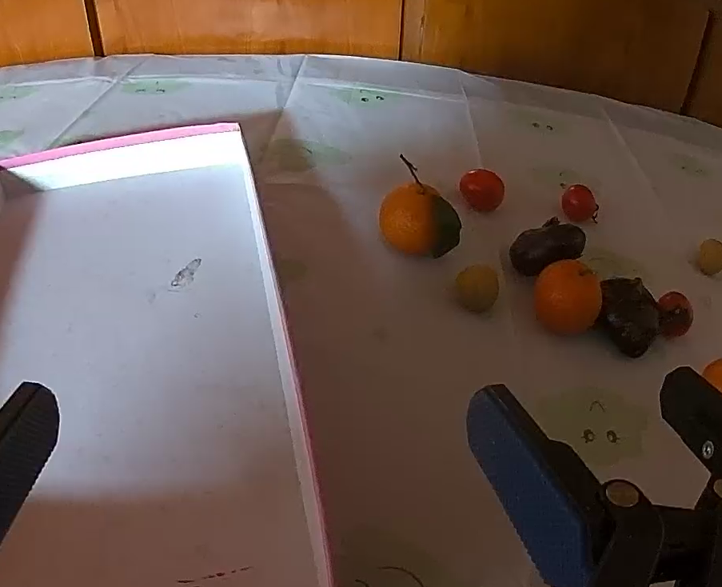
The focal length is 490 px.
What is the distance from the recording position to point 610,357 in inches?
9.68

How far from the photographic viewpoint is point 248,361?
0.218m

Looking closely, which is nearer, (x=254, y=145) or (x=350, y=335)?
(x=350, y=335)

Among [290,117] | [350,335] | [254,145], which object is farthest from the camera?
[290,117]

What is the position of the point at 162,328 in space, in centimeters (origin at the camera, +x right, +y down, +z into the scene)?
(-9.5, 1.8, 22.4)

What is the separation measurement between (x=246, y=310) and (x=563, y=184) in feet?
0.870

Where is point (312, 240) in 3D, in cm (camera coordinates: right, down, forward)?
(-2.8, -3.1, 28.1)

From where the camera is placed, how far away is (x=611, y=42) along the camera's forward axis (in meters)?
0.460

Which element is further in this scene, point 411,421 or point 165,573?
point 411,421

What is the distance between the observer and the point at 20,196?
0.925ft

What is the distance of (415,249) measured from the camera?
27.1 cm

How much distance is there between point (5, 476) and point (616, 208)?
39.7 cm

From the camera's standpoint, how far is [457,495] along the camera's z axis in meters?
0.187

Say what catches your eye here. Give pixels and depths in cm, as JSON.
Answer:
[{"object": "shallow pink-rimmed white box", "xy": [159, 363], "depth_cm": 21.0}]

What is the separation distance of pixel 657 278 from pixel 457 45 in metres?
0.334

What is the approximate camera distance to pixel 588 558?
6.3 centimetres

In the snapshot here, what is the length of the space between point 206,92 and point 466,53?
0.287 m

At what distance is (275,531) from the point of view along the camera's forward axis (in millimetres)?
167
